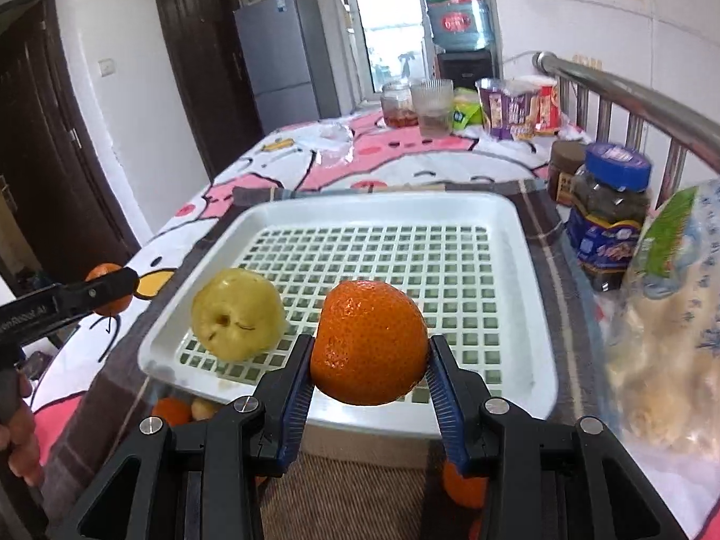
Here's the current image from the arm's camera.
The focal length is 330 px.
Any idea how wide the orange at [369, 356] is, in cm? It's about 3.6 cm across.
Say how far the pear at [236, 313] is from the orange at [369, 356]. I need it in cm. Looks like 14.3 cm.
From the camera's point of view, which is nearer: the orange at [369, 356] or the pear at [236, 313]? The orange sits closer.
